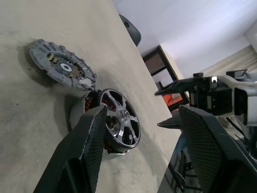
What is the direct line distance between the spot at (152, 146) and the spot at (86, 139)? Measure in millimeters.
295 millimeters
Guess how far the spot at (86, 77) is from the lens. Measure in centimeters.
21.7 centimeters
